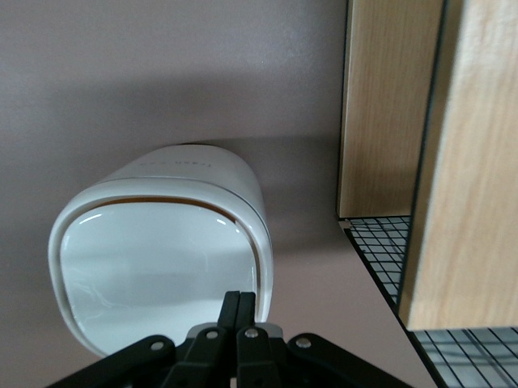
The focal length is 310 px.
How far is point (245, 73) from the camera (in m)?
0.274
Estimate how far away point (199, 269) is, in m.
0.182
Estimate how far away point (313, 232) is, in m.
0.332
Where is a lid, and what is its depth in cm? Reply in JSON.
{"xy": [150, 268], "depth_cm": 18.0}
